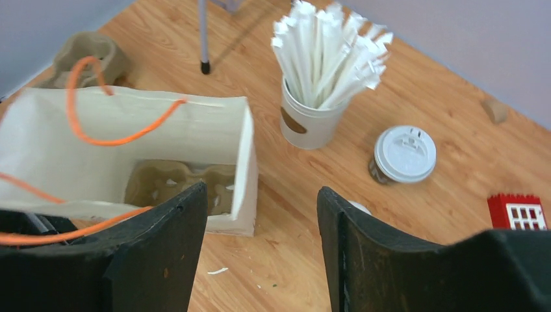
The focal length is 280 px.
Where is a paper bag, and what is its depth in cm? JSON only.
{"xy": [77, 170], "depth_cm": 33.3}
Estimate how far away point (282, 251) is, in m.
0.465
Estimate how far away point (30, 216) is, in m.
0.484
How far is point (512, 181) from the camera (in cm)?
50.1
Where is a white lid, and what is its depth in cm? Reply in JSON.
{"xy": [404, 145], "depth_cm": 41.8}
